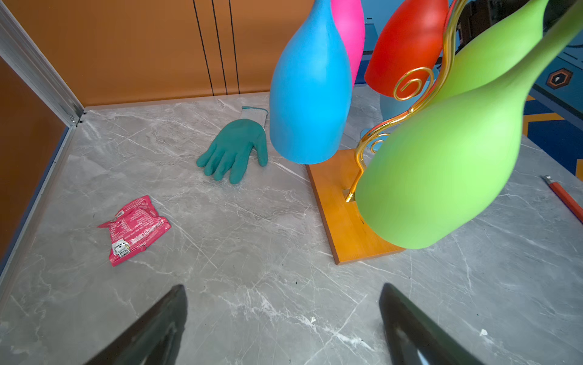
The direction from the teal glove to the pink packet in the image: down or up?
down
Tell me: right or left, which direction moves the gripper away from the pink packet?
right
Should the robot shift its gripper right or left to make more space between the gripper and the teal glove?
right
